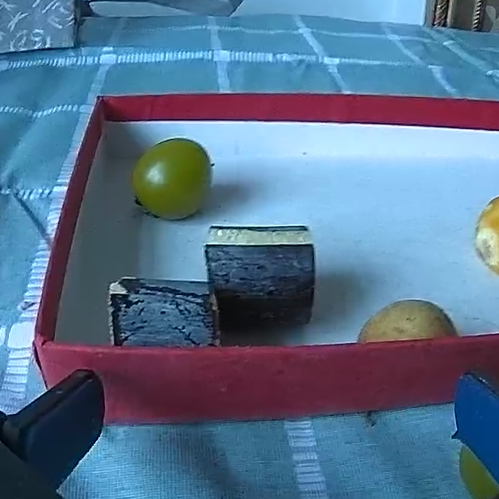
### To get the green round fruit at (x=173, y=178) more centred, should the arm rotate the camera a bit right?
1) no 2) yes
1)

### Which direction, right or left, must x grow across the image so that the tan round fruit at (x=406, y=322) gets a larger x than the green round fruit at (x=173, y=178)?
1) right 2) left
1)

